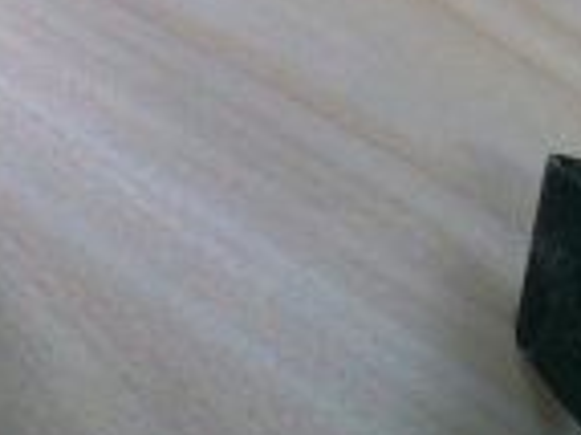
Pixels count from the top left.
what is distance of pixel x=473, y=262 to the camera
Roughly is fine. About 5 in.
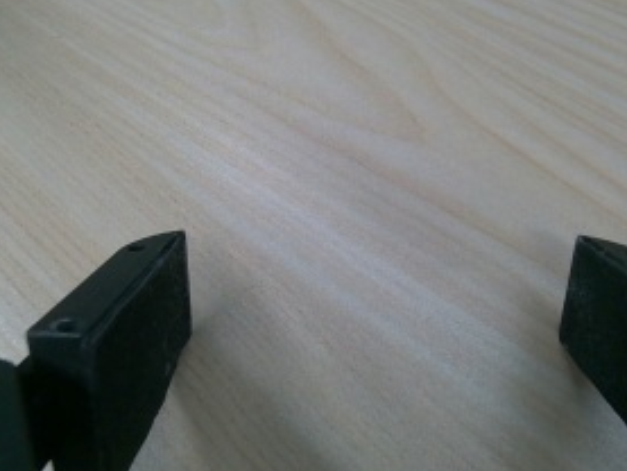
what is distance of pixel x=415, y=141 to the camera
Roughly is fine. About 5 in.
